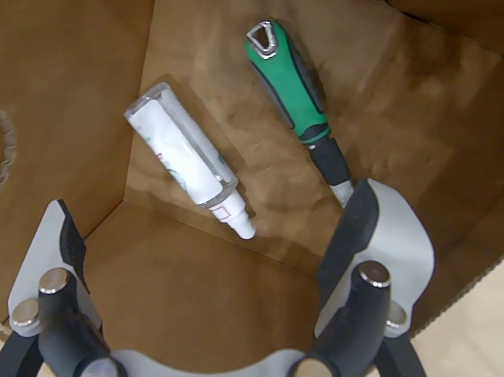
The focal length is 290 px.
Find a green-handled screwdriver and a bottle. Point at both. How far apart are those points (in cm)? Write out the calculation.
Green-handled screwdriver: at (275, 59), depth ~ 18.8 cm
Bottle: at (156, 115), depth ~ 21.4 cm
Gap in the image plane ~ 9.0 cm
Depth gap = 21.4 - 18.8 = 2.6 cm
Total distance = sqrt(gap in the image plane**2 + depth gap**2) = sqrt(9.0**2 + 2.6**2) = 9.4 cm
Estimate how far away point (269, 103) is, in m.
0.226
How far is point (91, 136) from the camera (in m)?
0.207
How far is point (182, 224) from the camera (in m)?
0.302
